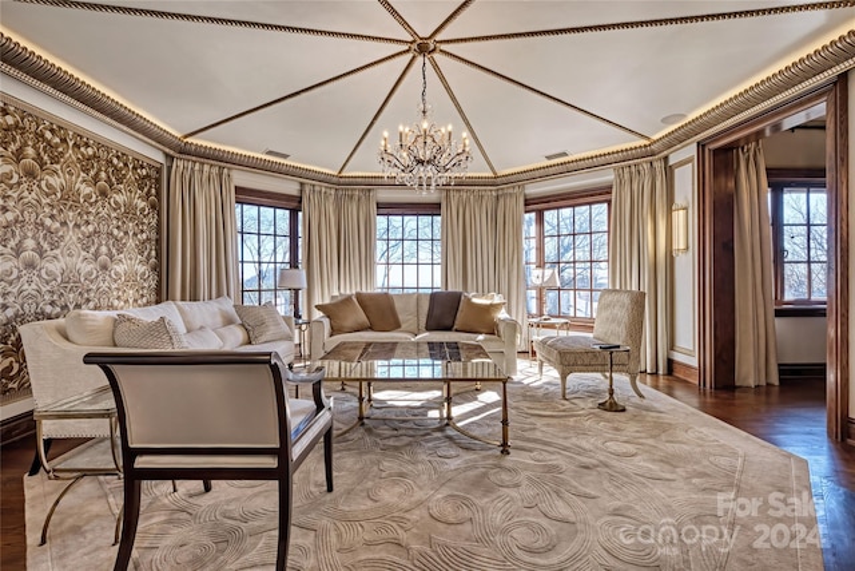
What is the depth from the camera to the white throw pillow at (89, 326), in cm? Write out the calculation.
Edges: (64, 328), (114, 328)
True size parallel to the image plane ≈ 31.3 cm
Apparent size = 114 − 64 = 50 px
Focal length ≈ 440 px
Distance from the camera = focal length × true size ÷ apparent size = 440 × 31.3 ÷ 50 = 275.4 cm
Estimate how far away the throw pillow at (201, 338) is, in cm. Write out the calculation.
Edges: (184, 340), (222, 341)
True size parallel to the image plane ≈ 31.8 cm
Apparent size = √((222 − 184)² + (341 − 340)²) = 38 px
Distance from the camera = focal length × true size ÷ apparent size = 440 × 31.8 ÷ 38 = 368.2 cm
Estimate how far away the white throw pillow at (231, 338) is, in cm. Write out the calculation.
Edges: (220, 340), (246, 332)
True size parallel to the image plane ≈ 25.7 cm
Apparent size = √((246 − 220)² + (340 − 332)²) = 27 px
Distance from the camera = focal length × true size ÷ apparent size = 440 × 25.7 ÷ 27 = 418.8 cm
